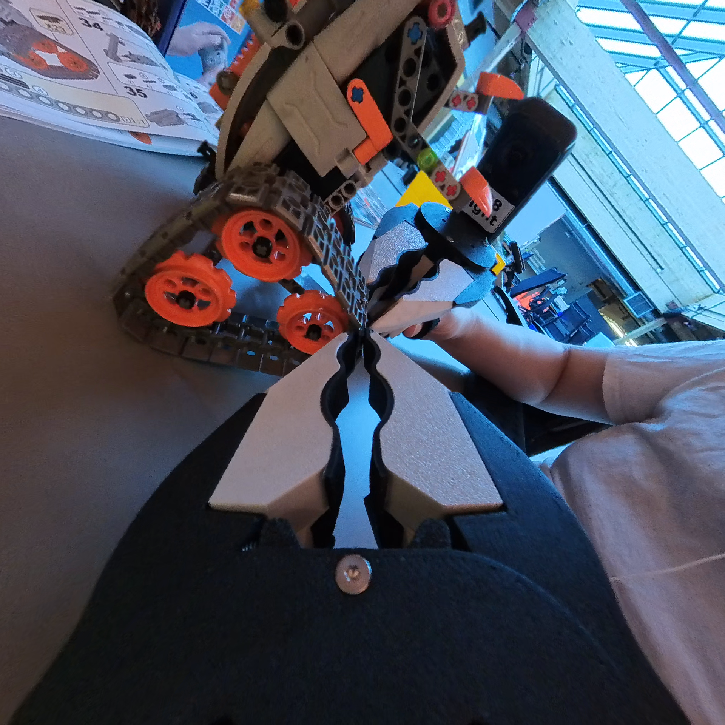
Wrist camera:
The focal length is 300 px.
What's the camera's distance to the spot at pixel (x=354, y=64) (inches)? roughly 3.8 in
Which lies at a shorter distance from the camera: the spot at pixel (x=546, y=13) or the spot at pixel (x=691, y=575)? the spot at pixel (x=691, y=575)
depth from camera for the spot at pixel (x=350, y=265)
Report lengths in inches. roughly 5.6 in
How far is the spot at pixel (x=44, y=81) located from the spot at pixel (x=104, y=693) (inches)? roughly 11.5 in
